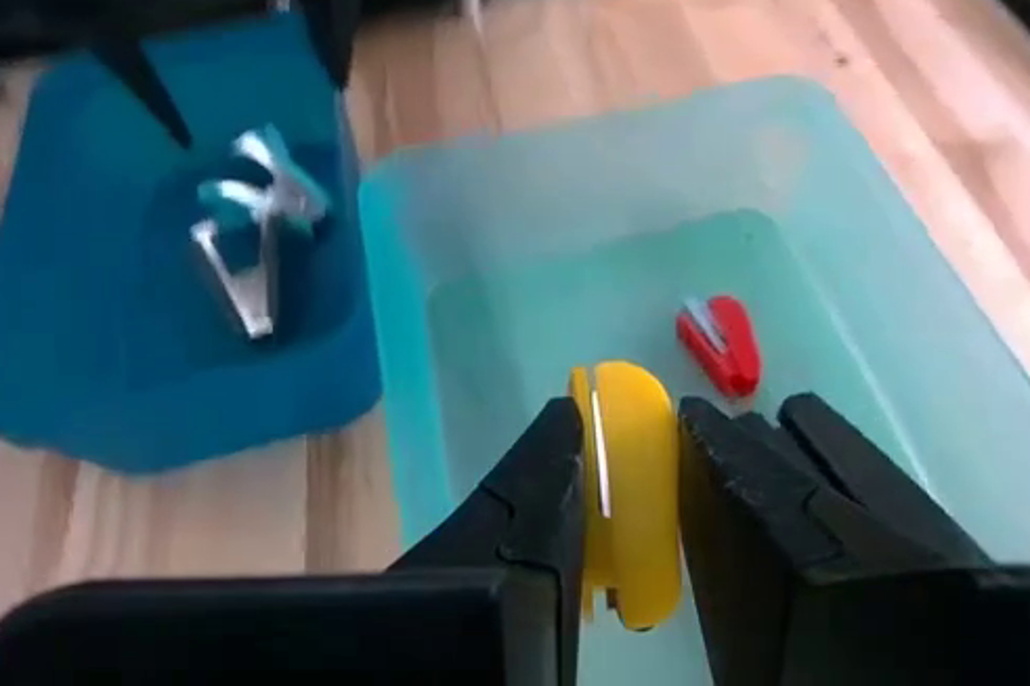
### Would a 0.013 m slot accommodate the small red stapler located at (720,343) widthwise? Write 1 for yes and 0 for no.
0

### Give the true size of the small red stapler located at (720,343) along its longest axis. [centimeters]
4.1 cm or so.

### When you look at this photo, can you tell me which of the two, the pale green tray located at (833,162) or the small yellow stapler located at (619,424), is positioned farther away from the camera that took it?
The pale green tray.

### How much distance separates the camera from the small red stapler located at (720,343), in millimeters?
Close to 268 mm.

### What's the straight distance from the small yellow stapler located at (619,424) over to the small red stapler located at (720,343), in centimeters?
The distance is about 17.8 cm.

